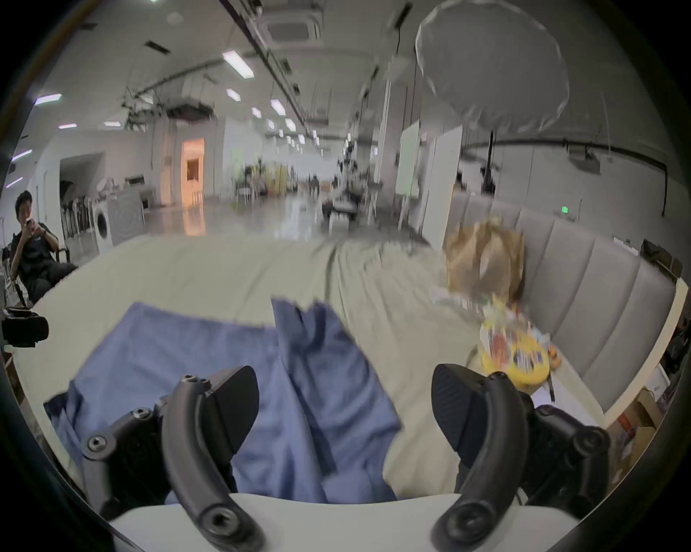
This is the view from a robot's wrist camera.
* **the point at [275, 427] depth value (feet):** 0.7
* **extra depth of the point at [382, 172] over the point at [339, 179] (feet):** 4.5
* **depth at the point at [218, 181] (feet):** 18.1
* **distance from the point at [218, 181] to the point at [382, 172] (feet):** 17.3
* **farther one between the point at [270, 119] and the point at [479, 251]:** point at [270, 119]
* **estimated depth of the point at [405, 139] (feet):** 11.7
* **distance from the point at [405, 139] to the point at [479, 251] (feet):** 13.7
